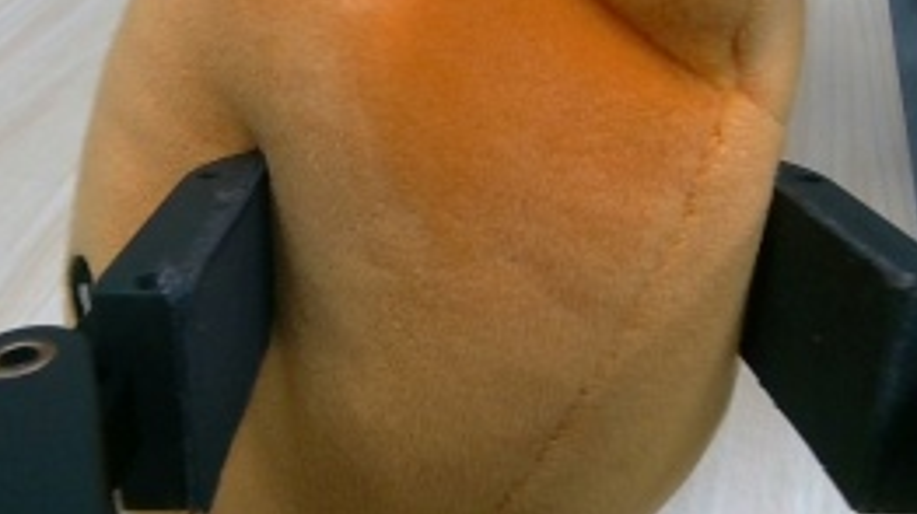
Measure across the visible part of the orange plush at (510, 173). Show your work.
Actual size ≈ 8.4 cm
Edge pixels: (85, 155), (770, 184)
Size in pixels = √((770 − 85)² + (184 − 155)²) = 686 px
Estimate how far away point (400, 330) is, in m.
0.080
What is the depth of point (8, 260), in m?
0.193
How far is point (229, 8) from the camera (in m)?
0.087
